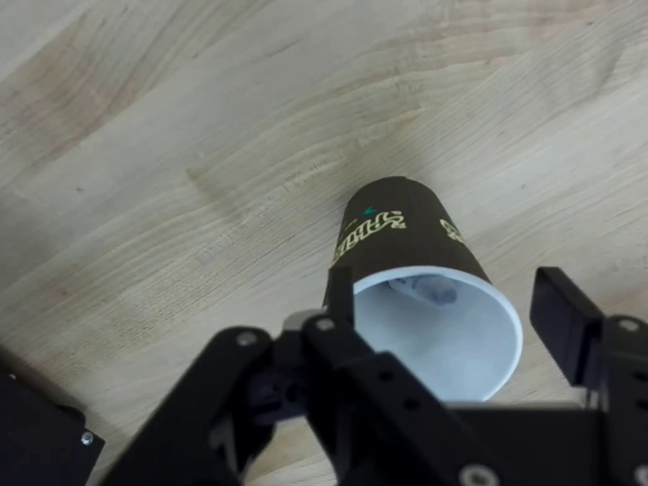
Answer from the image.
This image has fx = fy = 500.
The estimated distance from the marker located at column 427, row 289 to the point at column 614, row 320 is 13.4 cm.
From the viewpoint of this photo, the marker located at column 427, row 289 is 25.4 cm away.
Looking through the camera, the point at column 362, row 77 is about 24.9 cm away.
